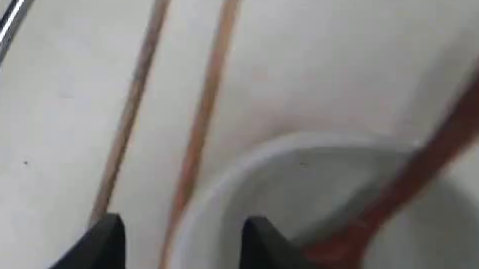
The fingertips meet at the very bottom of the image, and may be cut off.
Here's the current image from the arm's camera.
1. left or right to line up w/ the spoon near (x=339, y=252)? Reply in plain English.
From what I can see, right.
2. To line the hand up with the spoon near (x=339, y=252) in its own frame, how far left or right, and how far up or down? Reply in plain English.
It's 6.6 centimetres right and 4.1 centimetres down in the gripper's frame.
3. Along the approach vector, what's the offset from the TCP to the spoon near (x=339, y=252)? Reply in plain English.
6.5 centimetres.
